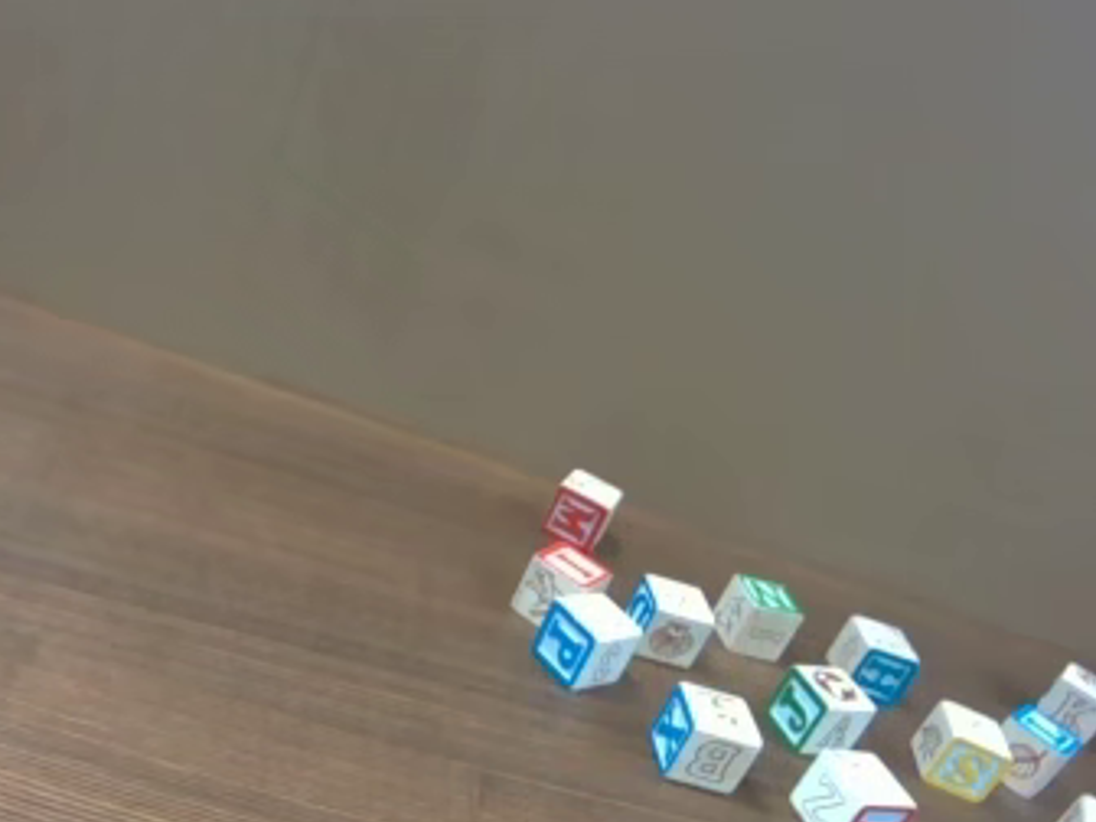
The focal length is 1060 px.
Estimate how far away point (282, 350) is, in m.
0.619
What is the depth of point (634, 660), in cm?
49.8
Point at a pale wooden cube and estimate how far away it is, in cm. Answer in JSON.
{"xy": [856, 807], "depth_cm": 41.3}
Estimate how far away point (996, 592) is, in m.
0.685
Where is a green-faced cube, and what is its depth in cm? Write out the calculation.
Pixel: (820, 709)
Opposite edges: (786, 743), (850, 679)
Apparent size = √((850 - 786)² + (743 - 679)²) = 91 px
Actual size ≈ 4.1 cm
Distance = focal length · actual size / apparent size = 1060 · 4.1 / 91 = 47.8 cm
